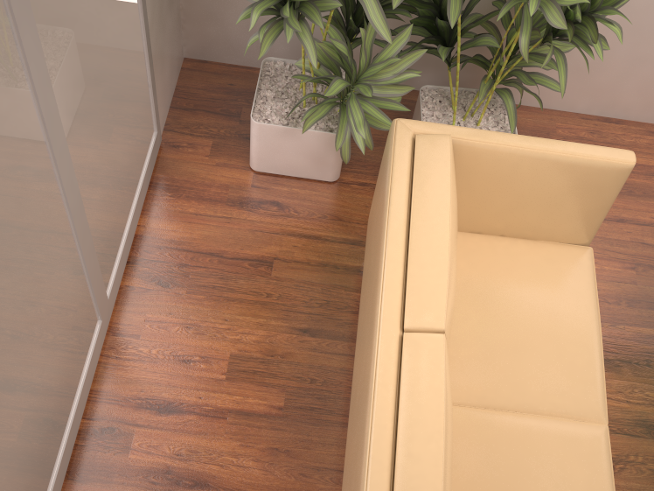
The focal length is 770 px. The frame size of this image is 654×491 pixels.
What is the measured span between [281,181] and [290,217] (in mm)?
214

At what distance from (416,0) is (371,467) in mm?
2016

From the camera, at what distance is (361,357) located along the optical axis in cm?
256

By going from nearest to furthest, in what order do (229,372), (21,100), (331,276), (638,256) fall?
(21,100)
(229,372)
(331,276)
(638,256)

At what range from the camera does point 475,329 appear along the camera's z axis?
276cm

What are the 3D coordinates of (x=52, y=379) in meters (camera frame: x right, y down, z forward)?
(-0.89, 0.43, 2.44)

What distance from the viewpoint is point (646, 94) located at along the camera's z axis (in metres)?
3.99

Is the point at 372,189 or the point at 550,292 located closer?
the point at 550,292

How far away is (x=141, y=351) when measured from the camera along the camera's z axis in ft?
9.94

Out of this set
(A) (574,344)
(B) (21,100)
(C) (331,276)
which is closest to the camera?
(B) (21,100)

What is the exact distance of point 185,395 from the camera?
2933 mm

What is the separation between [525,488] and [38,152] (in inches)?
69.7

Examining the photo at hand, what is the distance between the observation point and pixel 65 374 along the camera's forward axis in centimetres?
257

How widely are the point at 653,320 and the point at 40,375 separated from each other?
2.52 meters

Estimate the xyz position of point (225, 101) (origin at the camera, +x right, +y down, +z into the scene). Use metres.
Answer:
(-0.50, -0.70, 3.92)

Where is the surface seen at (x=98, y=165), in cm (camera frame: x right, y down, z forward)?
(-80, -27, 272)

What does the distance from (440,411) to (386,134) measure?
206 cm

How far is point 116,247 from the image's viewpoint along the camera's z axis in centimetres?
309

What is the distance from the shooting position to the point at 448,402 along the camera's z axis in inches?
83.6

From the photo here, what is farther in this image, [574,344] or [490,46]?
[490,46]

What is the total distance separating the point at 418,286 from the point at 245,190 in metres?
1.46

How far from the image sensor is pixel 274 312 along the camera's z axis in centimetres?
320

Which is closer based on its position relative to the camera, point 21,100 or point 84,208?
point 21,100
